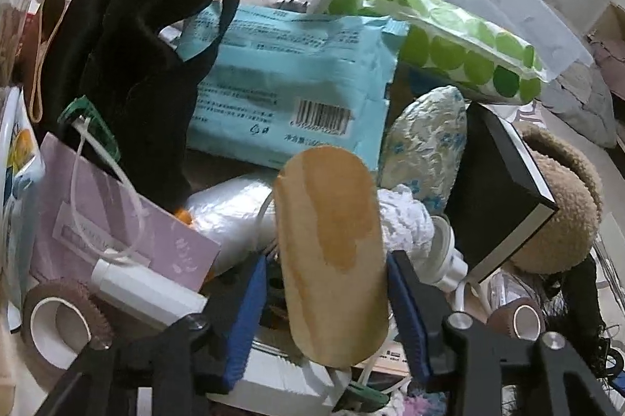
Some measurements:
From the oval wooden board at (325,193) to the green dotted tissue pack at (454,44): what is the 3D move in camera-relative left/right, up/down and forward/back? 82 mm to the right, 90 mm up, 71 mm forward
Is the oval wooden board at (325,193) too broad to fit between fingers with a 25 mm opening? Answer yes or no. Yes
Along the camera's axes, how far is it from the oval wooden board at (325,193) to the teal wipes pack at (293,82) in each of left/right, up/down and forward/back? 15 mm to the left, 52 mm up, 43 mm forward
